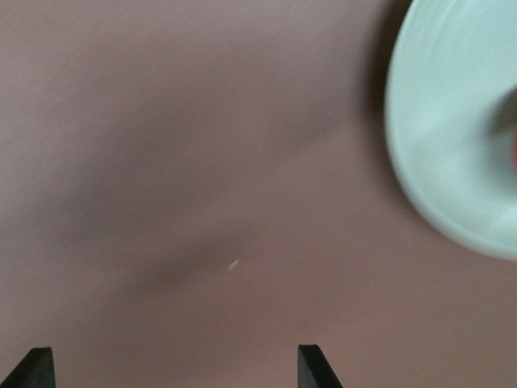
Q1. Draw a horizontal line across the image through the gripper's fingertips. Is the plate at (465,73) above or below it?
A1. above

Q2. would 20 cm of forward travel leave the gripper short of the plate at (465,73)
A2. no

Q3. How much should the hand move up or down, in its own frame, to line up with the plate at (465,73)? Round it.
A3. up by 13 cm

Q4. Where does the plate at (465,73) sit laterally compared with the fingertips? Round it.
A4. right by 17 cm

